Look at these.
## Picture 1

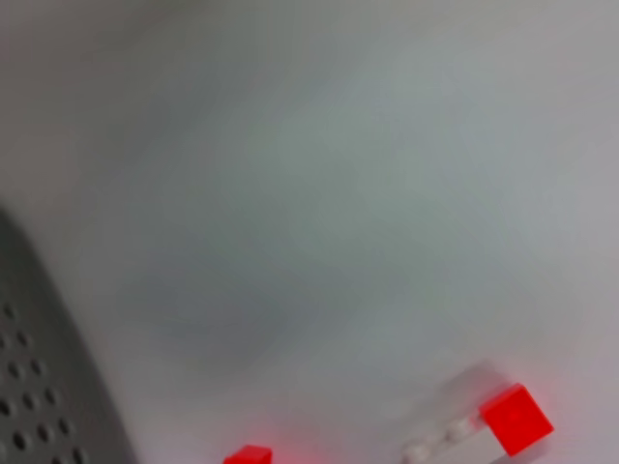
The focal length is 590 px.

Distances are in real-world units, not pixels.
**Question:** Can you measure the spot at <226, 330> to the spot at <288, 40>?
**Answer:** 4.2 inches

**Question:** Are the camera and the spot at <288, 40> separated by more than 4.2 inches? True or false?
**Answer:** true

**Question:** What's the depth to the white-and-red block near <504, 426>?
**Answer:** 7.0 inches

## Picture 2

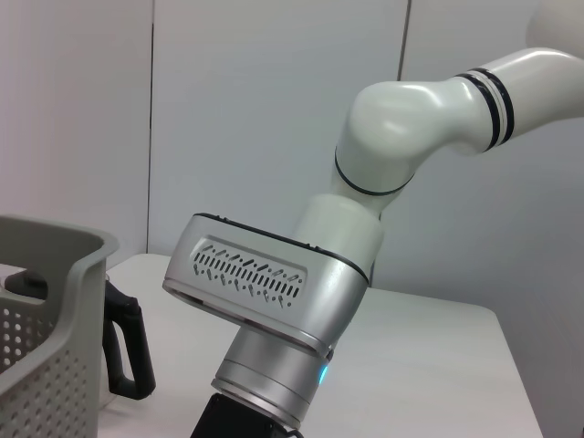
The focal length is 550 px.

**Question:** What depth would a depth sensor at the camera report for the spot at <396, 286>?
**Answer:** 34.5 inches

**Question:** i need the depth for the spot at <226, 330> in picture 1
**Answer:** 8.3 inches

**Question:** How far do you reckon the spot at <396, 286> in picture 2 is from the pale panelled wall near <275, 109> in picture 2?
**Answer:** 13.1 inches

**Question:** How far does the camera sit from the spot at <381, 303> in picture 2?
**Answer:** 32.1 inches

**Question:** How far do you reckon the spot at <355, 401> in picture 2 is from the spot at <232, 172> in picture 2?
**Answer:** 17.3 inches

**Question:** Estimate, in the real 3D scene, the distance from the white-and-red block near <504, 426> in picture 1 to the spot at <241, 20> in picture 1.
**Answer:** 6.5 inches

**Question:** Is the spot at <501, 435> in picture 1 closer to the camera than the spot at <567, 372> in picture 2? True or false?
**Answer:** true

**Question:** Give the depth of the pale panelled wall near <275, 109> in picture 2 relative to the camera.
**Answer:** 33.2 inches

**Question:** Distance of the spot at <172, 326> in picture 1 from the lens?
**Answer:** 8.4 inches

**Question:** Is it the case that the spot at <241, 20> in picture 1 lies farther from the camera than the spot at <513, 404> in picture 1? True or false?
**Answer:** true

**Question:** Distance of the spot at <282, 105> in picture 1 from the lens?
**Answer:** 8.4 inches

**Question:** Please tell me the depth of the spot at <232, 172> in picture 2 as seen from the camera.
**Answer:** 34.5 inches

